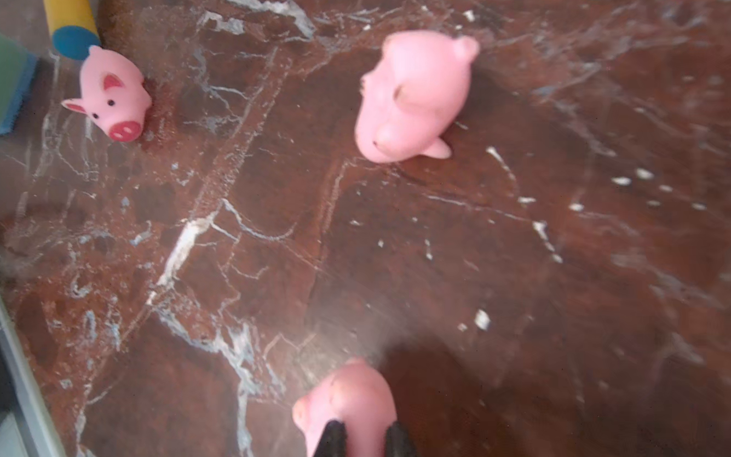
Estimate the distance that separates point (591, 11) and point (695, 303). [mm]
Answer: Approx. 95 millimeters
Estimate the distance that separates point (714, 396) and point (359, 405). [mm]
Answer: Approx. 94 millimeters
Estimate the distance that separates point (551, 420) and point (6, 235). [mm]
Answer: Approx. 325 millimeters
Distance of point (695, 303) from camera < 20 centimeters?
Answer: Yes
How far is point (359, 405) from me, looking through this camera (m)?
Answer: Approx. 0.098 meters
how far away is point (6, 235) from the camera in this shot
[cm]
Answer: Approx. 24.2 centimeters
